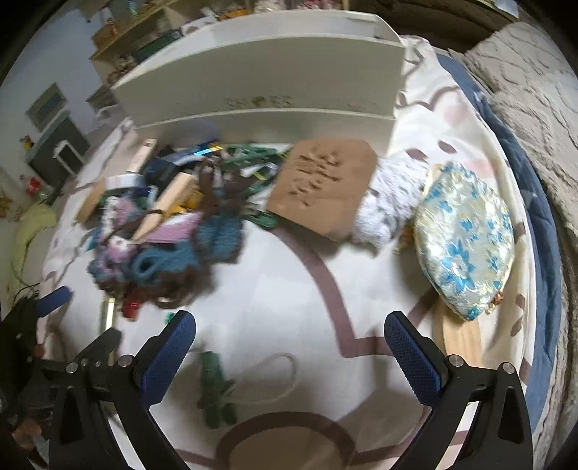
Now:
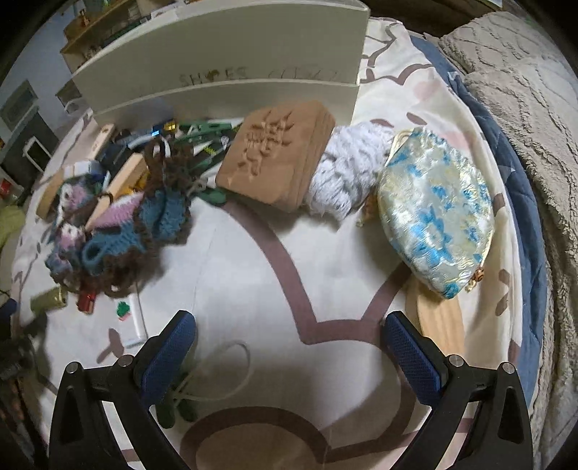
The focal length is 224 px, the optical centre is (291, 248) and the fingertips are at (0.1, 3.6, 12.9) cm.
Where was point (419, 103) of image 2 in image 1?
[449, 129]
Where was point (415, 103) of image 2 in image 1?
[446, 129]
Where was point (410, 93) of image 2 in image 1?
[440, 119]
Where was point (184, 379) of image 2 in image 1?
[232, 385]
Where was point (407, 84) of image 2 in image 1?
[437, 109]
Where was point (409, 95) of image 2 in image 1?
[440, 121]
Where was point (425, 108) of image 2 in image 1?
[454, 135]
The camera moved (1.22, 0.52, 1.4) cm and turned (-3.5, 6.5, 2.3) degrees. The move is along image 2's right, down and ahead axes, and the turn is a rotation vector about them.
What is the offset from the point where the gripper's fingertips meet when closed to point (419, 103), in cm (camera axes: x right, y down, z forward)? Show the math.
Match in image 1: (449, 129)
Lens distortion: too large to triangulate
Estimated depth ~ 16.5 cm
Right of the camera ~ 13.3 cm
Down from the camera ~ -15.0 cm
Offset = (right, down, depth) - fingertips = (13.3, -15.0, 16.5) - (0.1, 3.6, 12.9) = (13.2, -18.6, 3.6) cm
Between the fingers? no
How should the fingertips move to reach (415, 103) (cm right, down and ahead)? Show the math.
Match in image 1: (446, 129)
Lens distortion: too large to triangulate
Estimated depth ~ 16.6 cm
Right of the camera ~ 12.8 cm
Down from the camera ~ -14.9 cm
Offset = (right, down, depth) - fingertips = (12.8, -14.9, 16.6) - (0.1, 3.6, 12.9) = (12.7, -18.5, 3.7) cm
Between the fingers? no
